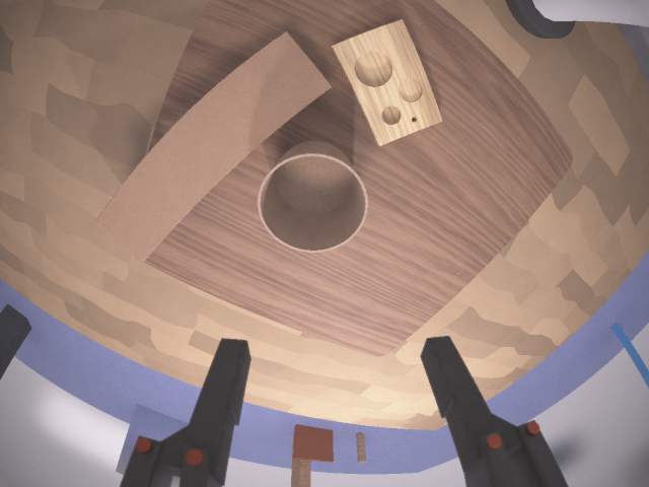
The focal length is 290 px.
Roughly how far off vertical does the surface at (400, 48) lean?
Around 90 deg.
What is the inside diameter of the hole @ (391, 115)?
Around 1.8 centimetres.
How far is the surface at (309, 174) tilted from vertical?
Around 90 deg.
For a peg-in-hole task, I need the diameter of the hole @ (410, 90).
Around 2.2 centimetres.
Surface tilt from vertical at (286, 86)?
Around 73 deg.
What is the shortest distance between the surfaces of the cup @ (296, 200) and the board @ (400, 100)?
Around 3.0 centimetres.
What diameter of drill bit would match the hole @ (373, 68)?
Around 3.2 centimetres.
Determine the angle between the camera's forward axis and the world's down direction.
Around 34 deg.
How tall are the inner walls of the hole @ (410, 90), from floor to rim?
Around 0.4 centimetres.
